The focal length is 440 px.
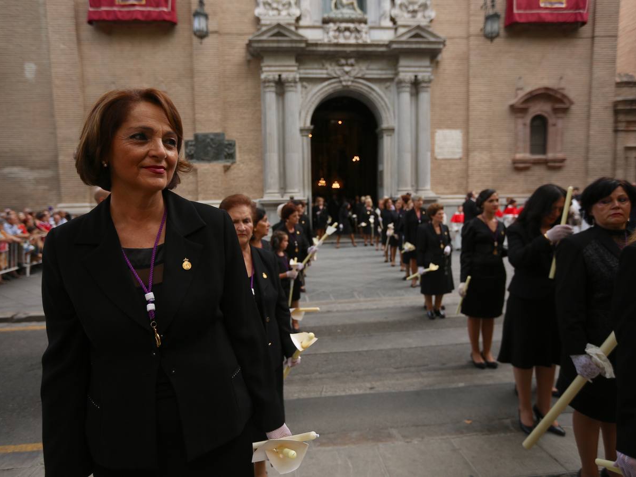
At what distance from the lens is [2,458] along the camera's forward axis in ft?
11.7

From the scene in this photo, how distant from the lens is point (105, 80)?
17094mm

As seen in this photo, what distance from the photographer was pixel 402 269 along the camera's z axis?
11.6 m

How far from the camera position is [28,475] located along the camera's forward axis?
10.9 feet

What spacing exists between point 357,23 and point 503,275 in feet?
49.8

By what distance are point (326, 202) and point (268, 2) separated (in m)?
11.7

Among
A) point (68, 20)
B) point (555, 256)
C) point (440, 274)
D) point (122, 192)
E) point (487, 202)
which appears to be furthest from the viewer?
point (68, 20)

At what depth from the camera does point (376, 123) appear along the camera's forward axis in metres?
21.4

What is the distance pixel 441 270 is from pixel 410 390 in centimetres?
310

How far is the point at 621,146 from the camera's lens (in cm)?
1893

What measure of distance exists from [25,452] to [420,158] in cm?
1669

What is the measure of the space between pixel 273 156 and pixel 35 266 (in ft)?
29.4

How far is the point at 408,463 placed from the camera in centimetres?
338

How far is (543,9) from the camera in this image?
17362 mm

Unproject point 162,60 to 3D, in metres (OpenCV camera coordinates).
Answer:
(-6.06, -6.94, 17.18)

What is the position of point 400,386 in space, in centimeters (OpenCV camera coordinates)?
(91, 163, 484)

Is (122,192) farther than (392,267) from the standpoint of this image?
No

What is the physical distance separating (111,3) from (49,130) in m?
5.38

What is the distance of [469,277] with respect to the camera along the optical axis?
5269 mm

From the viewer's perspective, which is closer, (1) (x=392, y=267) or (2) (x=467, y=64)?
(1) (x=392, y=267)

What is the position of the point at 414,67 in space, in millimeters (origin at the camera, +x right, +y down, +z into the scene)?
(3829, -6827, 17539)

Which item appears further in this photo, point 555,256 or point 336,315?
point 336,315

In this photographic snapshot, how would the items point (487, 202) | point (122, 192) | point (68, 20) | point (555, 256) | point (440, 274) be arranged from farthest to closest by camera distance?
point (68, 20), point (440, 274), point (487, 202), point (555, 256), point (122, 192)
